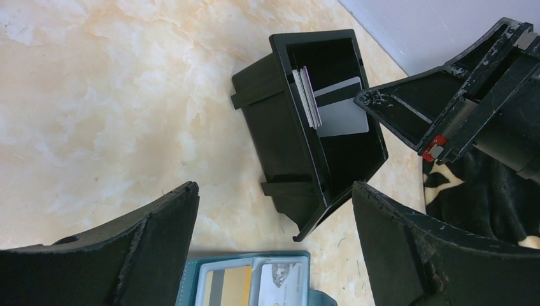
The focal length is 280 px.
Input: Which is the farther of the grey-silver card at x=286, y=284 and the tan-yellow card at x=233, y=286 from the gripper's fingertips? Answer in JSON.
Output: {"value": "grey-silver card"}
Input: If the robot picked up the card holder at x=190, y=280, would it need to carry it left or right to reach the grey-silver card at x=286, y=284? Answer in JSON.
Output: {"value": "right"}
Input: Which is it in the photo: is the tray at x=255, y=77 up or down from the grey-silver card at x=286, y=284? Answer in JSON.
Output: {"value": "up"}
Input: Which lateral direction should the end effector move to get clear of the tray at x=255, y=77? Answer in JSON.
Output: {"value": "right"}
